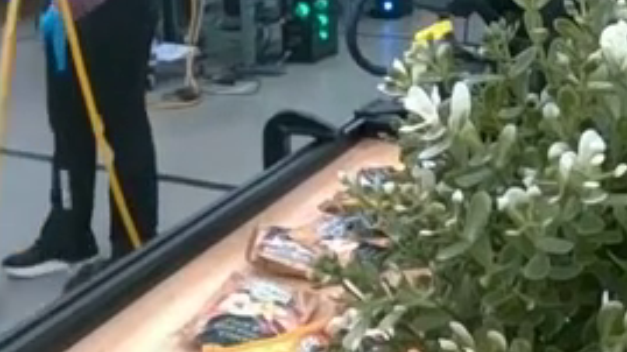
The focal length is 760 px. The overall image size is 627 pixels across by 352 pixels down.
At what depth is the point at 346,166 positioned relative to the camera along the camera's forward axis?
2.316 feet

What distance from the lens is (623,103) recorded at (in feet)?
0.545

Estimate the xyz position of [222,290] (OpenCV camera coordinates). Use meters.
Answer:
(-0.058, 0.074, 0.485)

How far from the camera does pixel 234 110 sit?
3804 millimetres

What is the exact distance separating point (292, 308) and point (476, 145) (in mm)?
297

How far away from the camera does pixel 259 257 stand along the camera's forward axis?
512 millimetres

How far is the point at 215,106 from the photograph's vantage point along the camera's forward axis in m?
3.896

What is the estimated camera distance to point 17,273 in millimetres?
2298

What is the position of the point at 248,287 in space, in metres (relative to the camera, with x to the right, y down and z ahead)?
(-0.041, 0.072, 0.478)

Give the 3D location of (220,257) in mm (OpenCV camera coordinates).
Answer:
(-65, 59, 539)

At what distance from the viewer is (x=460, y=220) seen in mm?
169

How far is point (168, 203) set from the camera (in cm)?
278.0

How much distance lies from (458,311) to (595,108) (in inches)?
2.19

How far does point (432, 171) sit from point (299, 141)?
591 mm

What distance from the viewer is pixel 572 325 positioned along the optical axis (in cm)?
16.5
